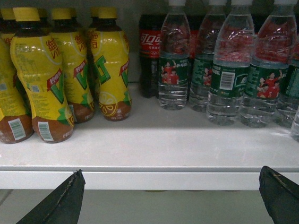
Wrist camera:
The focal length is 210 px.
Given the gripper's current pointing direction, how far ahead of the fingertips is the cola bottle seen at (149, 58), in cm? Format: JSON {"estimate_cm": 42.4}
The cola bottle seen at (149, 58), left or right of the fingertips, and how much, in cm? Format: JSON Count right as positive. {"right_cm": -0.8}
